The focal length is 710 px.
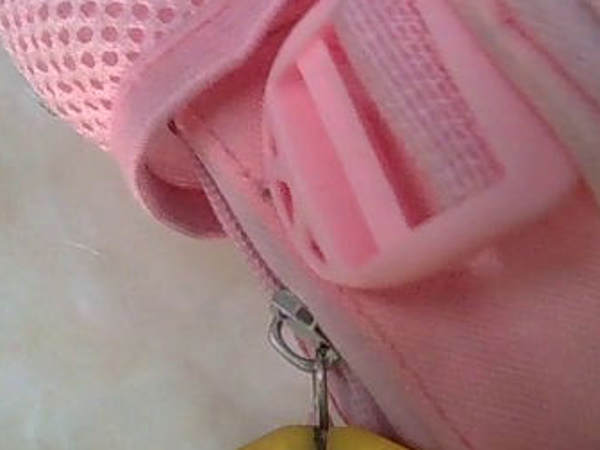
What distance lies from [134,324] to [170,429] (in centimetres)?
1.9

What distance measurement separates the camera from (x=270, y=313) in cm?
12.5

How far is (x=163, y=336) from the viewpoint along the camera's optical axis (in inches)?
4.82

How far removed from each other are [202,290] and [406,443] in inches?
1.95

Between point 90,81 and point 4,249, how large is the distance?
50 millimetres

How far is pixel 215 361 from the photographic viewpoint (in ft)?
0.398

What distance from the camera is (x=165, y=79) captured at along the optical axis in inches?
3.44

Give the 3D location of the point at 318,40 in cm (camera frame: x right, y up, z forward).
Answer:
(0.2, 2.1, 8.0)

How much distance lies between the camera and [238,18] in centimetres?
8.5

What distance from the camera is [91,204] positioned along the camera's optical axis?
0.132 meters

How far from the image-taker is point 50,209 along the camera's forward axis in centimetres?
13.1

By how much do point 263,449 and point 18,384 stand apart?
5.3 centimetres

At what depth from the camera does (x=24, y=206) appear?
0.431ft

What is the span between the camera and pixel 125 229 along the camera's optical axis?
5.14 inches

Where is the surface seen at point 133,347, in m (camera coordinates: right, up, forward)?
(-0.028, -0.021, 0.121)

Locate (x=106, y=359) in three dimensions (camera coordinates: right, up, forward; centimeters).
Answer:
(-3.3, -2.3, 12.0)
